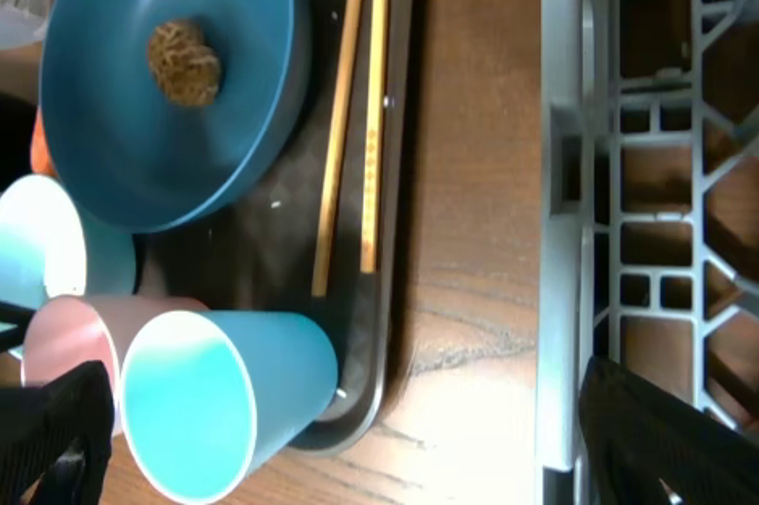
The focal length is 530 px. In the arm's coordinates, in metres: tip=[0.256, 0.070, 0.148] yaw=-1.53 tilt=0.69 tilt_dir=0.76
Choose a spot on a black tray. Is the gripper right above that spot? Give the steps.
Black tray: at (234, 260)
Going straight down, the gripper lands at: (523, 313)
Error right in the image ≈ -0.165 m
Error up in the image ≈ 0.023 m
Image right, in the arm's axes = (cos(yaw), sin(yaw)) = (cos(-1.53), sin(-1.53)) = (0.041, -0.999)
Image up, in the arm's axes = (-sin(yaw), cos(yaw)) = (0.999, 0.041)
Move = error right × image right + error up × image up = -0.165 × (0.041, -0.999) + 0.023 × (0.999, 0.041) = (0.016, 0.166) m
Target = tip + move = (0.256, 0.070) + (0.016, 0.166) = (0.272, 0.236) m
Length of the move = √(0.016² + 0.166²) = 0.167 m
Lined up (within 0.02 m)? 0.167 ≥ 0.02, so no
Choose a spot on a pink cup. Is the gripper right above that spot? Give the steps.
Pink cup: at (84, 329)
Going straight down, the gripper lands at: (523, 313)
Error right in the image ≈ -0.198 m
Error up in the image ≈ -0.012 m
Image right, in the arm's axes = (cos(yaw), sin(yaw)) = (cos(-1.53), sin(-1.53)) = (0.041, -0.999)
Image up, in the arm's axes = (-sin(yaw), cos(yaw)) = (0.999, 0.041)
Move = error right × image right + error up × image up = -0.198 × (0.041, -0.999) + (-0.012) × (0.999, 0.041) = (-0.020, 0.197) m
Target = tip + move = (0.256, 0.070) + (-0.020, 0.197) = (0.236, 0.267) m
Length of the move = √((-0.020)² + 0.197²) = 0.198 m
Lined up (within 0.02 m)? 0.198 ≥ 0.02, so no
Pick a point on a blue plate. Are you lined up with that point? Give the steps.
Blue plate: at (159, 160)
Going straight down, the gripper lands at: (523, 313)
Error right in the image ≈ -0.229 m
Error up in the image ≈ 0.087 m
Image right, in the arm's axes = (cos(yaw), sin(yaw)) = (cos(-1.53), sin(-1.53)) = (0.041, -0.999)
Image up, in the arm's axes = (-sin(yaw), cos(yaw)) = (0.999, 0.041)
Move = error right × image right + error up × image up = -0.229 × (0.041, -0.999) + 0.087 × (0.999, 0.041) = (0.078, 0.232) m
Target = tip + move = (0.256, 0.070) + (0.078, 0.232) = (0.334, 0.302) m
Length of the move = √(0.078² + 0.232²) = 0.245 m
Lined up (within 0.02 m)? 0.245 ≥ 0.02, so no
